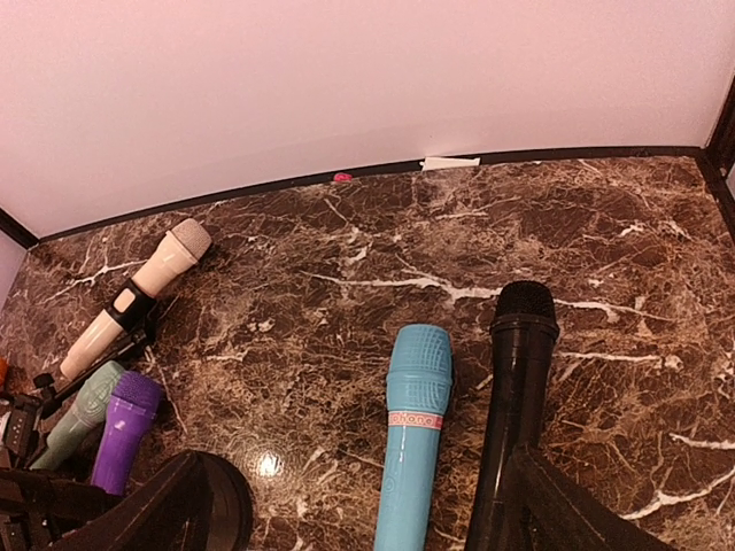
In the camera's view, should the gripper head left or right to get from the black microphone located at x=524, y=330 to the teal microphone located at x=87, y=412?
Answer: left
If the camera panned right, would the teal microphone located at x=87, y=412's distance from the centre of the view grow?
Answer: yes
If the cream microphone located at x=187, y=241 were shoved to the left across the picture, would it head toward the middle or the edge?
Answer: the edge
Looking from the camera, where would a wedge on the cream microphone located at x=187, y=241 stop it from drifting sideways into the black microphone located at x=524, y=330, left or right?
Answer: right
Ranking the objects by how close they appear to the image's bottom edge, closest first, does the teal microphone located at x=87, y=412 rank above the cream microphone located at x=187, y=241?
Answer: yes
